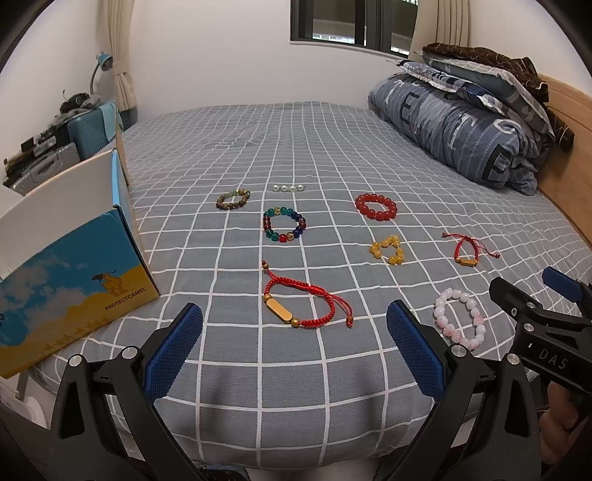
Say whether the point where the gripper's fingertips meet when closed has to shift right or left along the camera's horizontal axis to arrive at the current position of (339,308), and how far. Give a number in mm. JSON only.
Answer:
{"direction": "right", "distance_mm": 42}

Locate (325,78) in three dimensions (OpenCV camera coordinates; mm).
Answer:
(171, -912, 1012)

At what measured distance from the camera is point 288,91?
106.0 cm

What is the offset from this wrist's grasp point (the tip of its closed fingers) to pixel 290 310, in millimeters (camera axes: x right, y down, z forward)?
(-3, 28, 72)

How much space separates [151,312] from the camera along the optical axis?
0.191 m

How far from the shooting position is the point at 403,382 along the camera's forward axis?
142 millimetres

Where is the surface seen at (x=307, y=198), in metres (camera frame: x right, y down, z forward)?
(0.022, -0.073, 0.370)

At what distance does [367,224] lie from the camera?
0.322m

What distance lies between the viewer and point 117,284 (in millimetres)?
168

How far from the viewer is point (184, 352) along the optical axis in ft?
0.276

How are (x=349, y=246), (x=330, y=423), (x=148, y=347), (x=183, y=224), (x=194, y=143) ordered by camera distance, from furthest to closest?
(x=194, y=143), (x=183, y=224), (x=349, y=246), (x=330, y=423), (x=148, y=347)

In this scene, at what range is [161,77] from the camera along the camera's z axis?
2.945ft

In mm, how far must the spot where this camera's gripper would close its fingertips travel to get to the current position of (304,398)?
80

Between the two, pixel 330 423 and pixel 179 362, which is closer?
pixel 179 362

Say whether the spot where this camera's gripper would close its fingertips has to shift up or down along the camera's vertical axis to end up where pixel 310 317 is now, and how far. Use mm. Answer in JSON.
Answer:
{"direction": "down", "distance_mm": 33}

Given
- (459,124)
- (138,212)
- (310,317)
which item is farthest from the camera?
(459,124)

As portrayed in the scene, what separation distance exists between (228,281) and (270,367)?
0.346 feet

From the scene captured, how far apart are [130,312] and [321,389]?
20.5 centimetres

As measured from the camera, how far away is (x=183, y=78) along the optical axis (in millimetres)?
936

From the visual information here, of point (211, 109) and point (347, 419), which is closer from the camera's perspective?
point (347, 419)

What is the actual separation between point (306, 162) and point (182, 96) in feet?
3.483

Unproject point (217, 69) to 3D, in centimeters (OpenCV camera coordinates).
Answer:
(-42.3, -96.0, 93.7)

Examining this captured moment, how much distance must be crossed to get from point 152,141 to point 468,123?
1.184 m

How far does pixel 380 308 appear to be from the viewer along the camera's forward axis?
0.669ft

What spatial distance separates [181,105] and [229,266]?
1.298 metres

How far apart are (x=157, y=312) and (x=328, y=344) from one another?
16.7 centimetres

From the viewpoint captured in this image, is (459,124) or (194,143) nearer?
(459,124)
